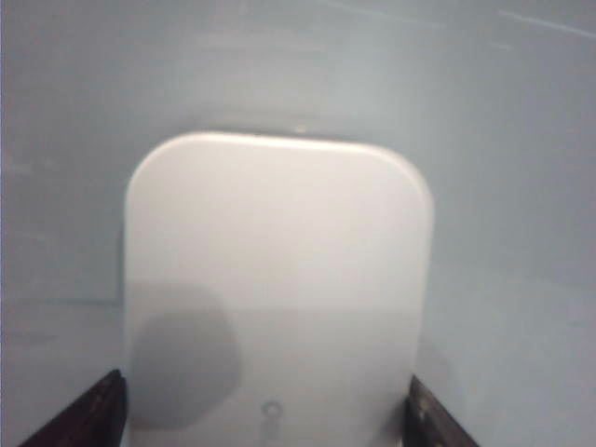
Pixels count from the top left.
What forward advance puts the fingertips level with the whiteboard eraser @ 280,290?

0.7 centimetres

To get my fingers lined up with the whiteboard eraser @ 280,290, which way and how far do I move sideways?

Right 0.4 centimetres

